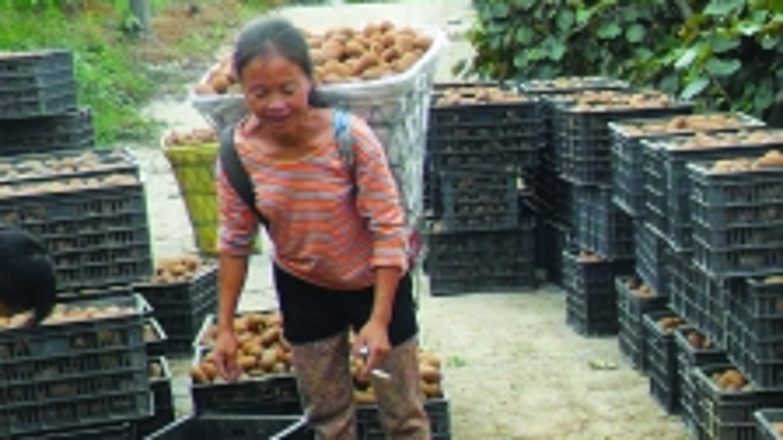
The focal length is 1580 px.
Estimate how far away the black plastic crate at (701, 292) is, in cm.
655.1
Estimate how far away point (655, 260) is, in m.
7.33
